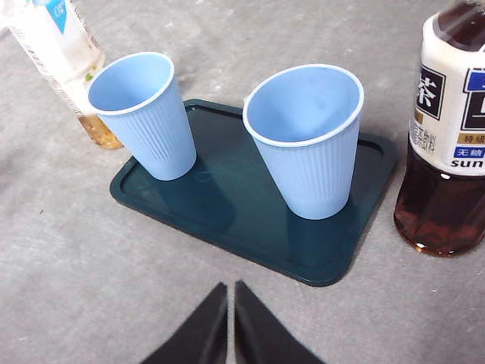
Q: the cup at (x=302, y=112), width
a) 4.0 cm b) 7.7 cm c) 28.4 cm d) 14.8 cm
A: b) 7.7 cm
Q: What is the true length of the cup at (x=302, y=112), not its size in pixels?
a) 11.5 cm b) 6.6 cm
A: a) 11.5 cm
